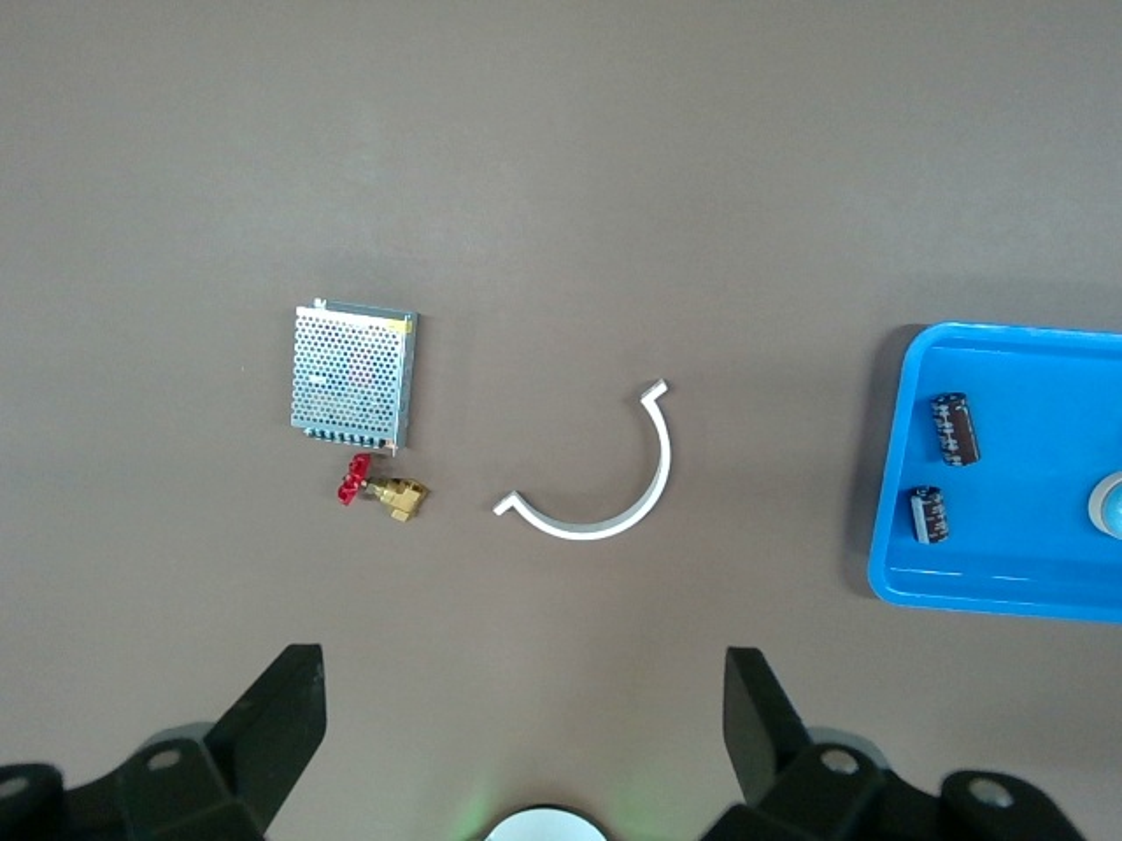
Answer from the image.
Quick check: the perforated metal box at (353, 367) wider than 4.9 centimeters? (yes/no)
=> Yes
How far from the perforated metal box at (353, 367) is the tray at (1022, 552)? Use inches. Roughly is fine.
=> 26
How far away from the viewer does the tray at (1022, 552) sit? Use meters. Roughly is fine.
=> 0.65
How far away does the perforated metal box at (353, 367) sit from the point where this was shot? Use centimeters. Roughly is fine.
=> 61
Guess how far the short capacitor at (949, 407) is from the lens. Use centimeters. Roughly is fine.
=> 59
